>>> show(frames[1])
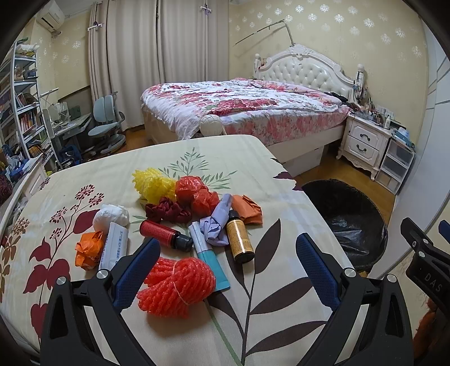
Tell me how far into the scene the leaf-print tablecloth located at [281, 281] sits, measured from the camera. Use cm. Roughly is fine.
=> 17 cm
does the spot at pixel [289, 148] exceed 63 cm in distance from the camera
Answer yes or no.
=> yes
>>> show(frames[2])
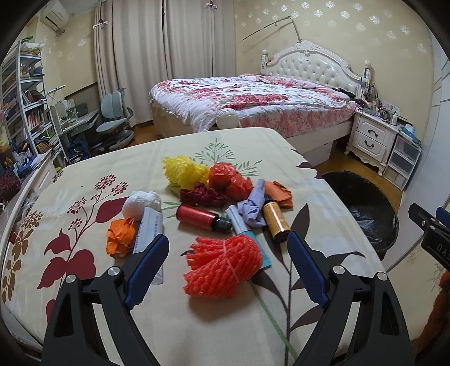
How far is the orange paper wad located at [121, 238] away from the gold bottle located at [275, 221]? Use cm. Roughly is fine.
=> 18 cm
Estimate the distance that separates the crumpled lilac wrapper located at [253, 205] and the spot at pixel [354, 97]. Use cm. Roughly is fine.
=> 214 cm
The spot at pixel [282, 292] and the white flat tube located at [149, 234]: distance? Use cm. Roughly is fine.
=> 16 cm
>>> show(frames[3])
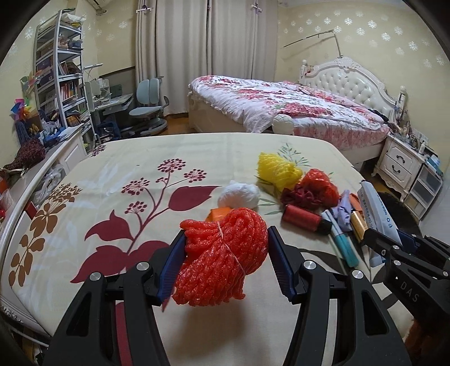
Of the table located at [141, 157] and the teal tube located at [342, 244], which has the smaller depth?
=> the teal tube
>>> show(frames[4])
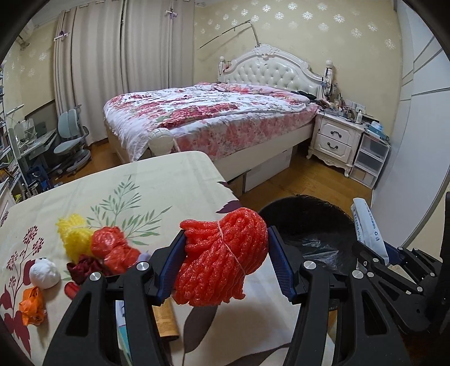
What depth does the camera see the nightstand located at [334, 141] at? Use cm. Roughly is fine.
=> 146 cm
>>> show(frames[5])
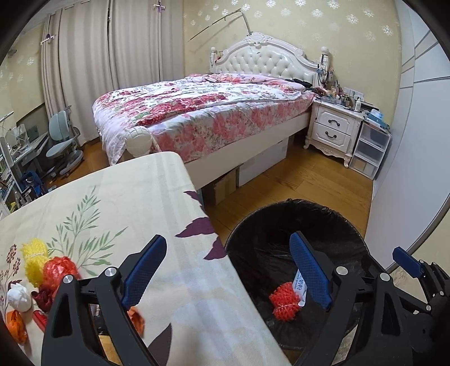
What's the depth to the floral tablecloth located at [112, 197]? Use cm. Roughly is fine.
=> 24 cm
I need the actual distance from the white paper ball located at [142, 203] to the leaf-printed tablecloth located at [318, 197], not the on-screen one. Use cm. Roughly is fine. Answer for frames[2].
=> 27 cm
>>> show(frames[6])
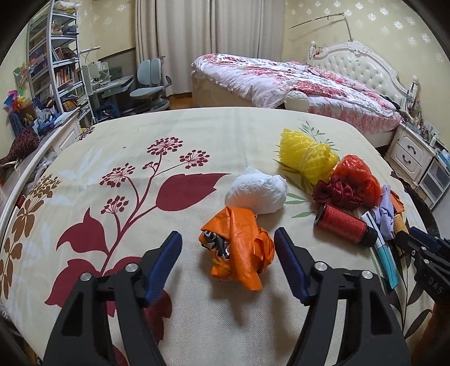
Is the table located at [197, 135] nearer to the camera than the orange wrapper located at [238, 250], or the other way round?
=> the orange wrapper
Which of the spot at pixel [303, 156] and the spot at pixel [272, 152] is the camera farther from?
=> the spot at pixel [272, 152]
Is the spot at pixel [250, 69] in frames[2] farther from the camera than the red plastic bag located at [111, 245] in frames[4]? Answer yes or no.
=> yes
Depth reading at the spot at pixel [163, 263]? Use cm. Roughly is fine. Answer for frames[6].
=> 8 cm
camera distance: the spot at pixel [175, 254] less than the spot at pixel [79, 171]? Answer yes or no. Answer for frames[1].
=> yes
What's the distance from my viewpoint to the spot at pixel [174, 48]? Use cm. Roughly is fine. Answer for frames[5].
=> 221 cm
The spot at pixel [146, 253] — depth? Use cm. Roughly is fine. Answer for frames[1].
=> 9 cm
